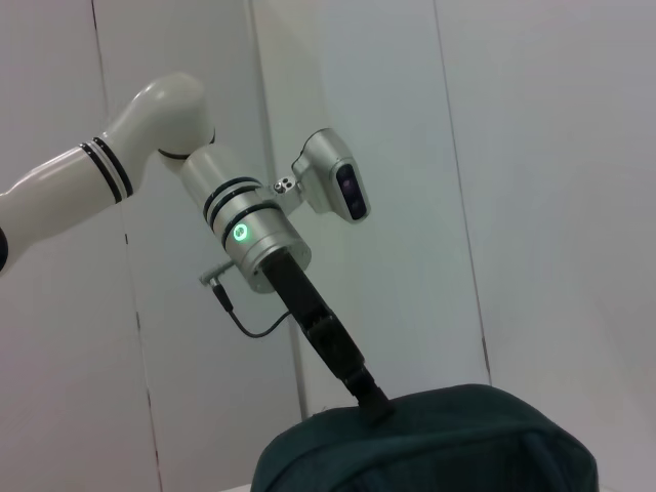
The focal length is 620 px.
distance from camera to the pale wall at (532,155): 660 mm.
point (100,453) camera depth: 1447 mm.
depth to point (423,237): 874 mm.
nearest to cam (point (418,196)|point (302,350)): Point (418,196).
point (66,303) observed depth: 1427 mm.
